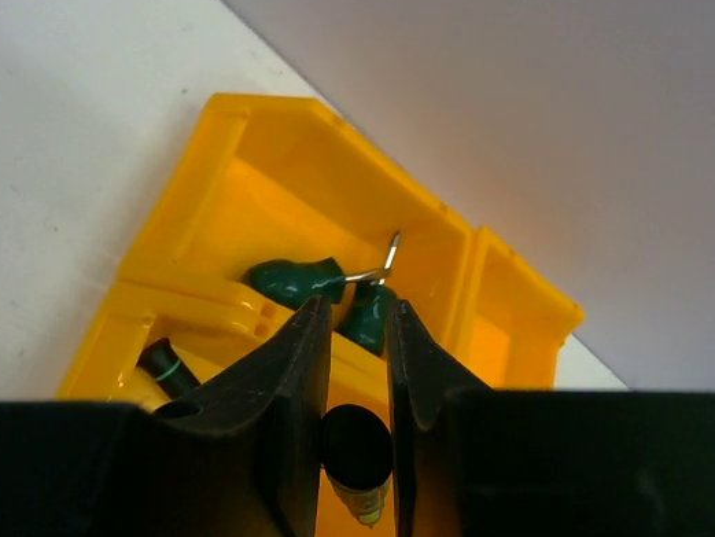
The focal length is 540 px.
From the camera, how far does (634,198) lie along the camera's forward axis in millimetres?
360

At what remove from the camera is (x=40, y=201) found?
0.261 m

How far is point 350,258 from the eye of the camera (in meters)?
0.368

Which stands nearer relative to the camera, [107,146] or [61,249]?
[61,249]

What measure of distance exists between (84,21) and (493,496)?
33.3cm

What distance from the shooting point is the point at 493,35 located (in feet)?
0.982

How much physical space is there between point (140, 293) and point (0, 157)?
0.095 m

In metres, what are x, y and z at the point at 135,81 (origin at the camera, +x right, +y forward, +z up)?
(-0.124, 0.299, 0.104)

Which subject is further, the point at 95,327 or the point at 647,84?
the point at 647,84

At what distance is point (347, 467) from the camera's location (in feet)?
0.322

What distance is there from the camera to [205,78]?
32.6cm

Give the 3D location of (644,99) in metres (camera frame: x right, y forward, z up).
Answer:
(0.166, 0.298, 0.098)

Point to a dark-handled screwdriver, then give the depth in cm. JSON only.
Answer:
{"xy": [356, 453], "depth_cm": 9.9}

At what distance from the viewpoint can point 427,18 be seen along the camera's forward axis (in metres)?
0.305

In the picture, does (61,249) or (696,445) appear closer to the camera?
(696,445)

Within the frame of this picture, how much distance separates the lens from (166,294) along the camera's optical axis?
9.46 inches

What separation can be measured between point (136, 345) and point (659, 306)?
413 mm

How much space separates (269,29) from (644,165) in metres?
0.260
